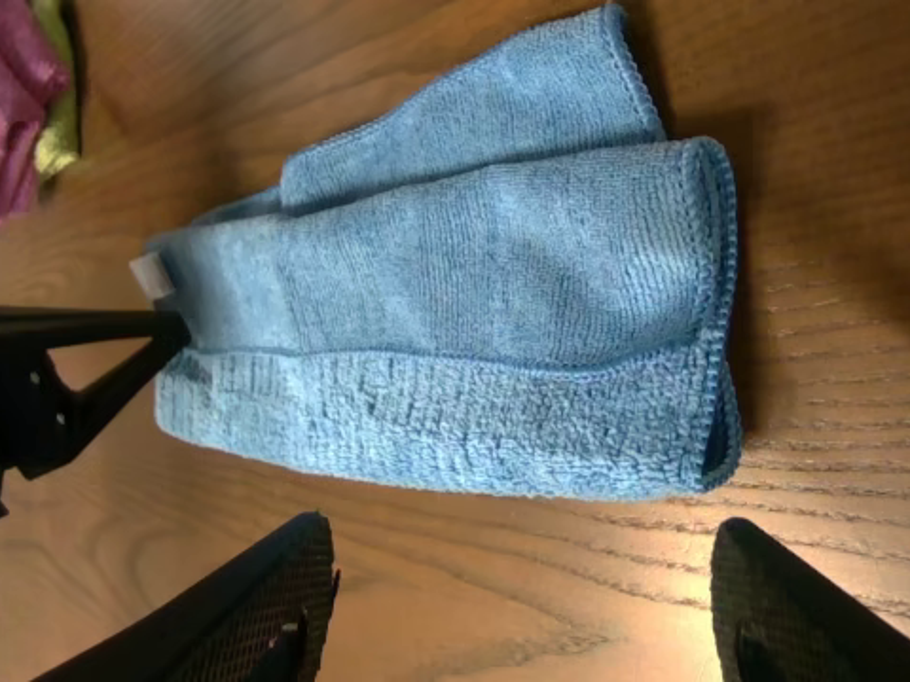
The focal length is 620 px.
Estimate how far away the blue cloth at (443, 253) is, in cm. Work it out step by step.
Real size ≈ 13.1 cm
Opposite edges: (440, 80), (449, 489)
Size in pixels = √((449 − 440)² + (489 − 80)²) = 409 px
Depth = focal length × real size ÷ size in pixels = 620 × 13.1 ÷ 409 = 19.9 cm
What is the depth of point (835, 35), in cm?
13.0
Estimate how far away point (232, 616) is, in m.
0.06
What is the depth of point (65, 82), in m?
0.43
